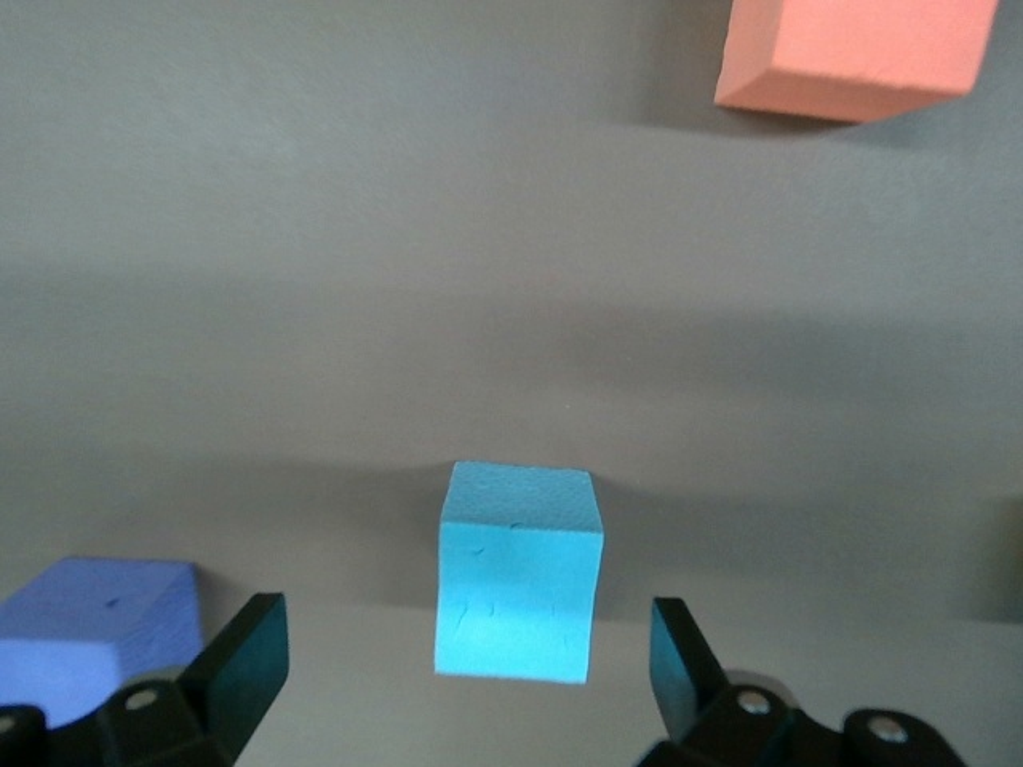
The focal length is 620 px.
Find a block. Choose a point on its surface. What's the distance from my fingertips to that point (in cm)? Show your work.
Where the fingertips would meet: at (474, 611), depth ≈ 16.4 cm
Block: at (520, 526), depth ≈ 21.8 cm
Forward = object depth − fingertip depth = 21.8 − 16.4 = 5.4 cm
Right of the fingertips ≈ 1.3 cm
Down from the fingertips ≈ -1.0 cm
Straight-line distance = √(forward² + right² + down²) = √(5.4² + 1.3² + (-1.0)²) = 5.6 cm
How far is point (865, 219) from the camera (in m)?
0.24
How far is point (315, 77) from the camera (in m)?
0.23
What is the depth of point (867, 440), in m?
0.27
